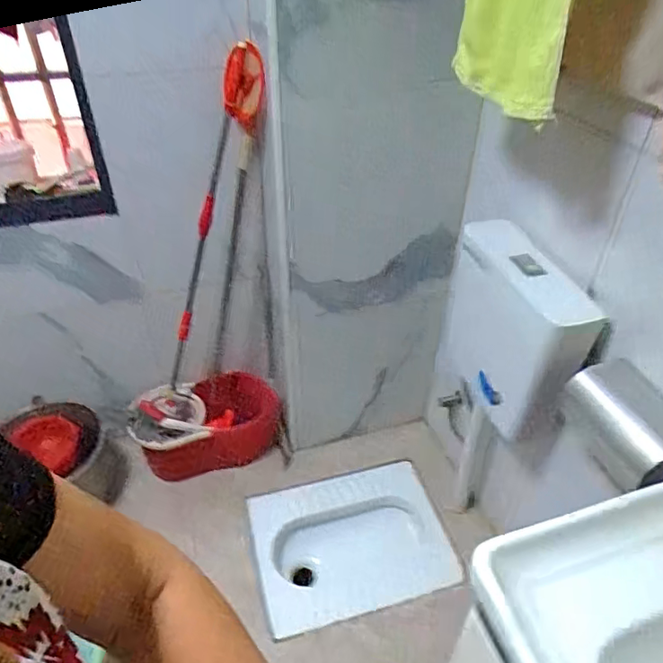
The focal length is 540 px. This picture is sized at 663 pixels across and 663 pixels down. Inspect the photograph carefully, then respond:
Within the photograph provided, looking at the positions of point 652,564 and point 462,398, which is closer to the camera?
point 652,564

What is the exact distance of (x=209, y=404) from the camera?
1770mm

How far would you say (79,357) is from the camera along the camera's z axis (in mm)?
1531

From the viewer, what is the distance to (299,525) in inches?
67.63

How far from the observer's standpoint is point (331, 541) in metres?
1.743

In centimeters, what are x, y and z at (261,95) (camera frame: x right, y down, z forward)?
(-15.3, -51.7, 117.8)

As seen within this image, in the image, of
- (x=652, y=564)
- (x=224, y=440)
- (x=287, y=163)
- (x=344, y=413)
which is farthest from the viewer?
(x=344, y=413)

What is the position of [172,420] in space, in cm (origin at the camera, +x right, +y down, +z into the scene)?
(-48.4, 27.1, 163.1)

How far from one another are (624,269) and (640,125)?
0.263m

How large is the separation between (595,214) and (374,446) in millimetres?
1086

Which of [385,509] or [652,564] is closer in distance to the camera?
[652,564]

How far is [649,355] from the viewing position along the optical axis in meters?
1.019

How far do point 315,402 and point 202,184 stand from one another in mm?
894

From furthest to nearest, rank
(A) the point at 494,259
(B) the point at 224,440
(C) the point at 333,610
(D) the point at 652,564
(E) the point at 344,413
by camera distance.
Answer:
(E) the point at 344,413, (B) the point at 224,440, (C) the point at 333,610, (A) the point at 494,259, (D) the point at 652,564

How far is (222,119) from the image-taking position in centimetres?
126.6

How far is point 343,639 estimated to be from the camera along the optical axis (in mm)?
1426

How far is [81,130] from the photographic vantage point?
53.28 inches

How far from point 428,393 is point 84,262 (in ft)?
3.629

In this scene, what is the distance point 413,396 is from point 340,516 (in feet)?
1.531

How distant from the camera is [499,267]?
3.987 ft

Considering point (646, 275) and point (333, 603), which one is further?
point (333, 603)

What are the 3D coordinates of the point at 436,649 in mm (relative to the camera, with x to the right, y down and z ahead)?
(262, 799, 1347)

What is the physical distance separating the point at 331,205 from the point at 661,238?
86.6cm
